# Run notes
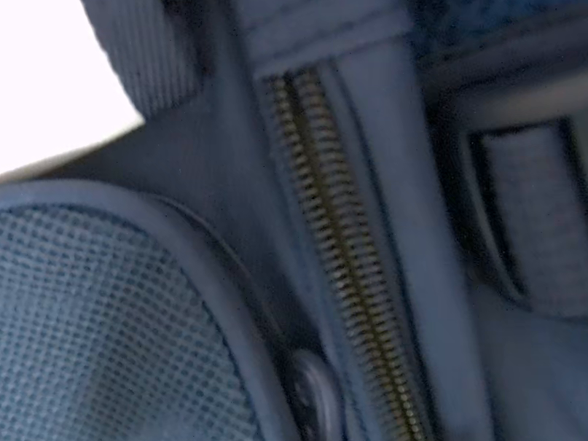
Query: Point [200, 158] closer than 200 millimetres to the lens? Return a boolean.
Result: True
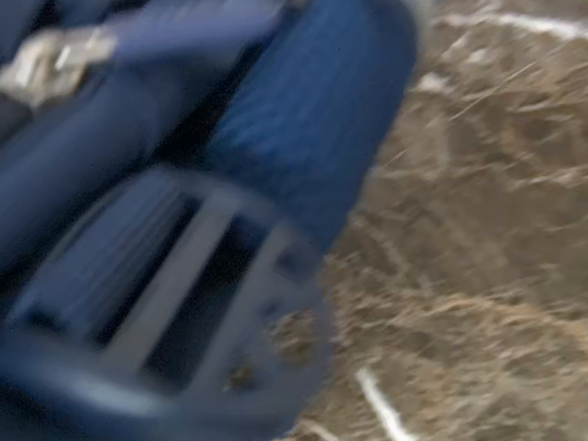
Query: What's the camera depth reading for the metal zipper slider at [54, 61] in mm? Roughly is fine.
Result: 70
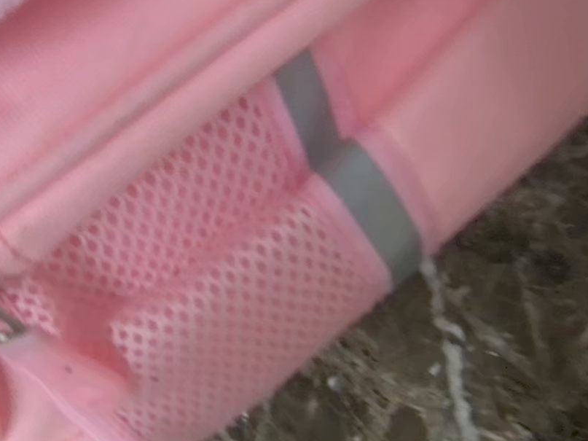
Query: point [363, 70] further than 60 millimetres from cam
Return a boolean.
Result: True
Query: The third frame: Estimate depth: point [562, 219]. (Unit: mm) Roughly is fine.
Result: 171
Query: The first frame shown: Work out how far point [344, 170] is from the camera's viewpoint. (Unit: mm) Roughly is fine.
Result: 85
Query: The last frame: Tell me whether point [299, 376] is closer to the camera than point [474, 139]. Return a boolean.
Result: False
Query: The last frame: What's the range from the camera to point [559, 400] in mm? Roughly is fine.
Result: 181
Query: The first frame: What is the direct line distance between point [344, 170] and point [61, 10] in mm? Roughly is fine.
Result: 53
